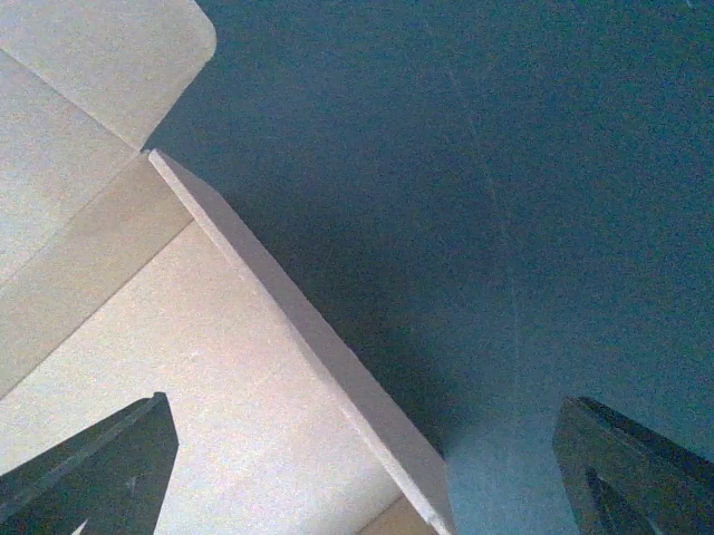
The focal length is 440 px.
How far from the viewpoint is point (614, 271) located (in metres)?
0.191

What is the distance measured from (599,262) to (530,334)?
44mm

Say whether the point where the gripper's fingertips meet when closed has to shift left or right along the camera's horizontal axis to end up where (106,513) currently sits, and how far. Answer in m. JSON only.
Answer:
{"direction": "left", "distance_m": 0.047}

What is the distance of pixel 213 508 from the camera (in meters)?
0.222

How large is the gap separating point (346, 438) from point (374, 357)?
0.041 meters

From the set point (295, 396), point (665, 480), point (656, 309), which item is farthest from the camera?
point (295, 396)

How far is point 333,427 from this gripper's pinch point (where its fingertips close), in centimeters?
12.5

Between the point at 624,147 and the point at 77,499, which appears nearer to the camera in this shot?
the point at 77,499

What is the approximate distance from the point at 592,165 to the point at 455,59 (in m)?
0.084

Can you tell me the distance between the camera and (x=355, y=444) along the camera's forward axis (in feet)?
0.686

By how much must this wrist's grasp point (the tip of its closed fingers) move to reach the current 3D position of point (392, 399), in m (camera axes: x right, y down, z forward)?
(0.016, 0.028, 0.110)

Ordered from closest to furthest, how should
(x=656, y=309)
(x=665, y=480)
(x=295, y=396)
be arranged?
(x=665, y=480) → (x=656, y=309) → (x=295, y=396)

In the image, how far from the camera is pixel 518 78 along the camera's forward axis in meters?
0.209

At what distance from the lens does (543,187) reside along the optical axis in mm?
201

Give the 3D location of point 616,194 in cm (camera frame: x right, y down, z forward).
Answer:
(11.8, -3.3, 19.3)

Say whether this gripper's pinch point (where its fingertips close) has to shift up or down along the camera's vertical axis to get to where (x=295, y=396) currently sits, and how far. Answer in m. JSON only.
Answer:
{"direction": "down", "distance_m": 0.030}

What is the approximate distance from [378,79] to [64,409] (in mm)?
255

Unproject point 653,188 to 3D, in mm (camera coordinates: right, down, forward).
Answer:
(132, -35, 190)

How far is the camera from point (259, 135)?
23.8cm

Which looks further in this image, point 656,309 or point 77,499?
point 656,309

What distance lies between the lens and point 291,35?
24.0cm

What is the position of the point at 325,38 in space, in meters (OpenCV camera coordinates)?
(-0.015, -0.125, 0.235)

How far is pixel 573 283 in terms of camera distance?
0.637ft

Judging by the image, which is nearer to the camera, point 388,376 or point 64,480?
point 64,480

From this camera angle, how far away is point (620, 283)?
190 millimetres

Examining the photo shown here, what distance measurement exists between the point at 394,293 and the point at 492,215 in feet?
0.194
